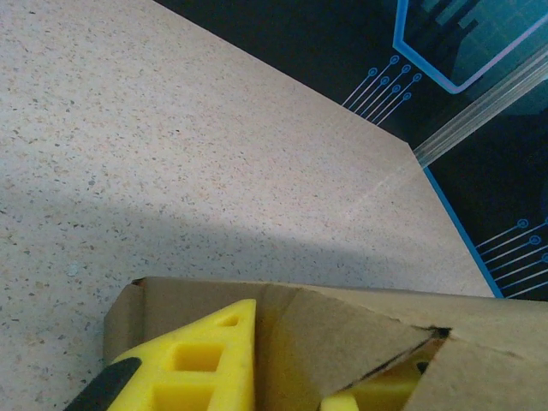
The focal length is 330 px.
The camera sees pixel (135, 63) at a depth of 36.1 cm.
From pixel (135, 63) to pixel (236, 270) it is 25.3 cm.
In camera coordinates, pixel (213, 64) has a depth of 45.9 cm.
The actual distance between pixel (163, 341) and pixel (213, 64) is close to 45.3 cm.
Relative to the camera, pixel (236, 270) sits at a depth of 28.1 cm.
